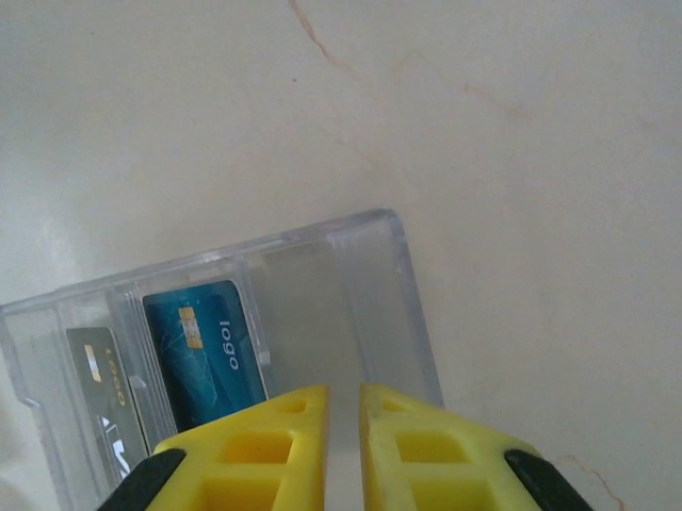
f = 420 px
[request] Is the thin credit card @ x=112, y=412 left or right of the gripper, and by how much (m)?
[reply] 0.064 m to the left
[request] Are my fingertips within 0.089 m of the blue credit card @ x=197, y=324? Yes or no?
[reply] yes
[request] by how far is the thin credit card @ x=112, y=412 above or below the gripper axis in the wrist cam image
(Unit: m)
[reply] 0.018 m down
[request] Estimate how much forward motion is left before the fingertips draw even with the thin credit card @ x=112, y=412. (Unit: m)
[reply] 0.013 m
